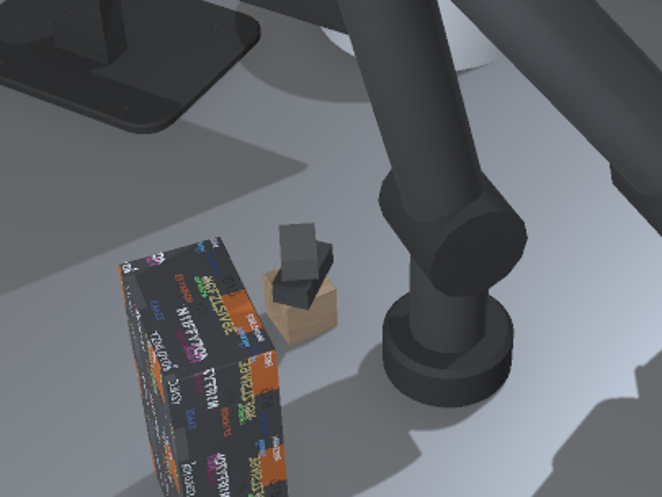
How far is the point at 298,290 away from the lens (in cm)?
92.3

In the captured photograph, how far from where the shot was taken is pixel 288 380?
93.8 cm

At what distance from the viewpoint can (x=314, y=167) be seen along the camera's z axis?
1091 mm

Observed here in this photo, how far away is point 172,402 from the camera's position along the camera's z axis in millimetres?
717

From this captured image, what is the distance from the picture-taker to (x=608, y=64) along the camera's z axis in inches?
26.52

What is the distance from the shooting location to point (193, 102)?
45.18 inches

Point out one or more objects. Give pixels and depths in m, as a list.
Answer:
- block (298, 252): 0.922 m
- box (210, 407): 0.729 m

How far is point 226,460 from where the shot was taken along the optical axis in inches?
29.94

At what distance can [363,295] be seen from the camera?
99.2 centimetres
